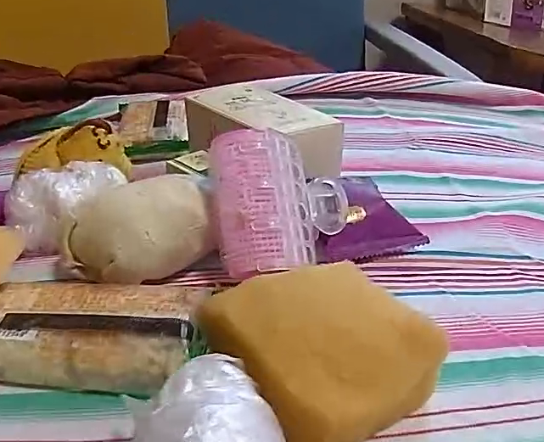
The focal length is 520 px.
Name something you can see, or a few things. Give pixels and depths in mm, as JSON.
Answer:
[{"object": "pink ribbed container", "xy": [262, 197], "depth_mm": 222}, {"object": "purple wrapper", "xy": [372, 222], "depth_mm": 258}, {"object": "yellow sponge", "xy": [326, 358], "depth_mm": 152}]

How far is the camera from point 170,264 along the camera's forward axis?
0.749 feet

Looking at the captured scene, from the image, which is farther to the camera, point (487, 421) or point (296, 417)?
point (487, 421)

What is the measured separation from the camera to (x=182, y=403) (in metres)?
0.13

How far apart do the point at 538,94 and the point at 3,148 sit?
0.55 meters

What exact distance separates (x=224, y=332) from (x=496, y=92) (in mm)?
482

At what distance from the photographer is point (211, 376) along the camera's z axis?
0.444 ft

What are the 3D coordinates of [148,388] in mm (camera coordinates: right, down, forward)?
(-43, 58, 171)

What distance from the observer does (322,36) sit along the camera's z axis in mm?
994

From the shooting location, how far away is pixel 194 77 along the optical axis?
48.5 cm

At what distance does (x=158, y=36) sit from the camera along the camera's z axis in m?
0.95

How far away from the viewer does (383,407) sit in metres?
0.14

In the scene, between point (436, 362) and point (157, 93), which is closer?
point (436, 362)

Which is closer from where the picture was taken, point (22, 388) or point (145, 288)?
point (22, 388)

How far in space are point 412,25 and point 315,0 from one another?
0.36m

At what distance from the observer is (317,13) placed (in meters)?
0.98

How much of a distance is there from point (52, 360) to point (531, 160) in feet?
1.31

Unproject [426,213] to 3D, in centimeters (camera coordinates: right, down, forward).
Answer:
(9.4, -0.9, 31.1)
